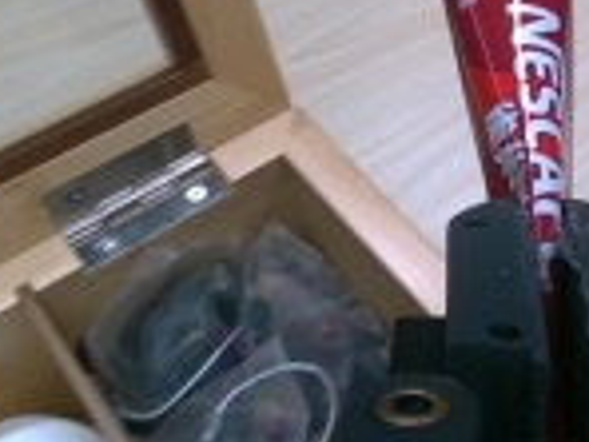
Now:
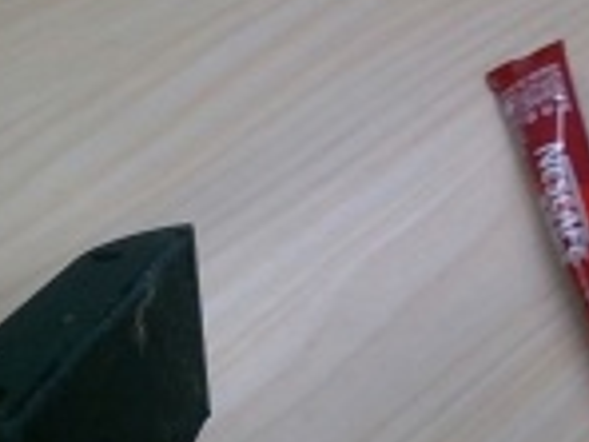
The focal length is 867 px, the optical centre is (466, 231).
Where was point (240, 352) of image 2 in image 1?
out of view
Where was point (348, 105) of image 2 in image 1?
out of view
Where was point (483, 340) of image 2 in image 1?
out of view
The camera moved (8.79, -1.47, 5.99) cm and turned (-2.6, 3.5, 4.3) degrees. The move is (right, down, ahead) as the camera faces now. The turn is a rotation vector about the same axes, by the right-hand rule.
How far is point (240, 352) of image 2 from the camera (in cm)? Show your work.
Same point in image 1: out of view, so can't triangulate
Estimated depth ≈ 22.5 cm
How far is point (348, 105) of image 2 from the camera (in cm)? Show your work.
Same point in image 1: out of view, so can't triangulate
Estimated depth ≈ 27.2 cm
